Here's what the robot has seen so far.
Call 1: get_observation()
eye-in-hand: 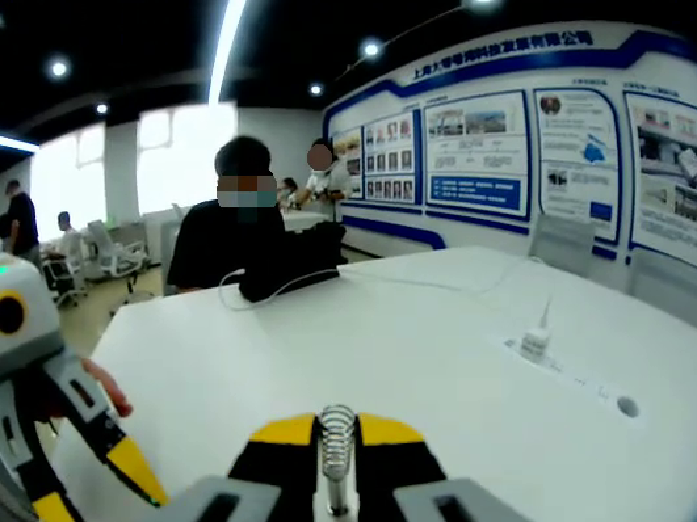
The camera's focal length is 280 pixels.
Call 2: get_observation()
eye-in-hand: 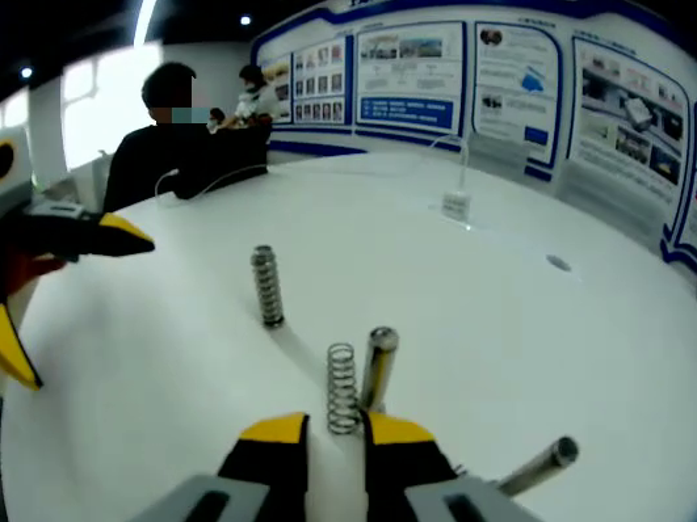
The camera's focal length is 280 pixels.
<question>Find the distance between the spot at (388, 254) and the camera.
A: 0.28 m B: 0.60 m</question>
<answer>A</answer>
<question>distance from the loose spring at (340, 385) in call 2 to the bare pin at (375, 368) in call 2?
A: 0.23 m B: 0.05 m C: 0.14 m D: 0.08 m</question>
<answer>B</answer>
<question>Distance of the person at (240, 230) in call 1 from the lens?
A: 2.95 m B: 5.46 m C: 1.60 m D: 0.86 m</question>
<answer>D</answer>
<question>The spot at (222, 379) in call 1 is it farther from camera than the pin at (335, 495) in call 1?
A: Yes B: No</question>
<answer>A</answer>
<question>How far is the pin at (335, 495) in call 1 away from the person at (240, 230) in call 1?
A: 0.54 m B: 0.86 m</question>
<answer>B</answer>
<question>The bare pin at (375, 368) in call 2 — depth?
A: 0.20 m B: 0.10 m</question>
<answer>B</answer>
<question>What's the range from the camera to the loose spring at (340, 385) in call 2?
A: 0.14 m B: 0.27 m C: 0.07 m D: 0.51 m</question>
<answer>A</answer>
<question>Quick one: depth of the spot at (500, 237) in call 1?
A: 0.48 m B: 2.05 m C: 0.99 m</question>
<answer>B</answer>
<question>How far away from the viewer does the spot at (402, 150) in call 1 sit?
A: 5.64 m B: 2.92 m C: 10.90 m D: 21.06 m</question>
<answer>B</answer>
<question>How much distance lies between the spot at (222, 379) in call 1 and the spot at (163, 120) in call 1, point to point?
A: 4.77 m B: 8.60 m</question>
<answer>A</answer>
